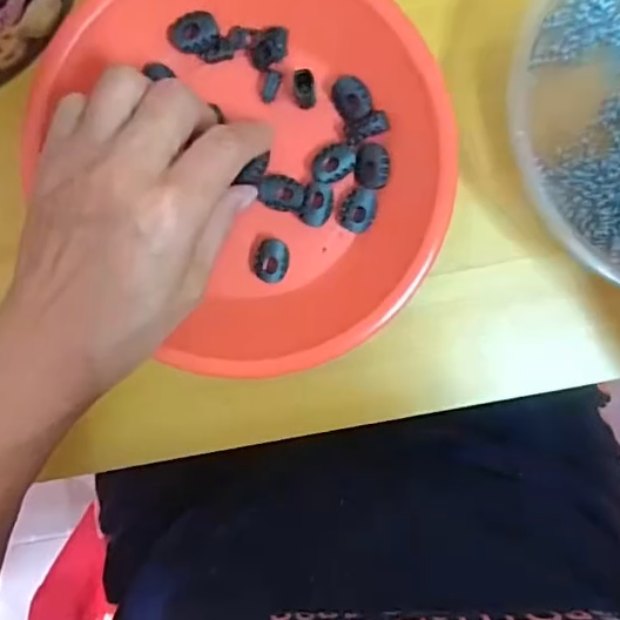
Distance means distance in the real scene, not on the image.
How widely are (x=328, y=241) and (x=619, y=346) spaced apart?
0.533 ft

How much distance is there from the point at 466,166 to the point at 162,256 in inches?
6.84

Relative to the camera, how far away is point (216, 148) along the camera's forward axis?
26.7 cm

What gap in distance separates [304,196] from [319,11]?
0.087 metres

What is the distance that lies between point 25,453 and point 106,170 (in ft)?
0.379

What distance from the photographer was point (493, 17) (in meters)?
0.320

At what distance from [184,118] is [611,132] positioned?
20.9 cm

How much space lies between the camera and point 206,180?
259mm

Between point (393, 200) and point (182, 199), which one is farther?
point (393, 200)

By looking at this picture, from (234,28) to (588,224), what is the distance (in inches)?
7.88

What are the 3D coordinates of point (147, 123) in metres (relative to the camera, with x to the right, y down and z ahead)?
(-0.066, -0.076, 0.266)

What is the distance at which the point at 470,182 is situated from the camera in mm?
345

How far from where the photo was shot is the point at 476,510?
38.2 cm

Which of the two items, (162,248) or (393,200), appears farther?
(393,200)

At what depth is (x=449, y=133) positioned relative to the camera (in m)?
0.305

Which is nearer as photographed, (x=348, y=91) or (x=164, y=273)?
(x=164, y=273)

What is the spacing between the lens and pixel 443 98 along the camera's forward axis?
0.995ft

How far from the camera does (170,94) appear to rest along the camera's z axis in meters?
0.276

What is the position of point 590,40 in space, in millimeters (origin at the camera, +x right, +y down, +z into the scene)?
(136, -131, 318)

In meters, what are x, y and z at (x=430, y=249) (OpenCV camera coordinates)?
(0.058, -0.029, 0.314)

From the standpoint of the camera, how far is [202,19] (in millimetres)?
309
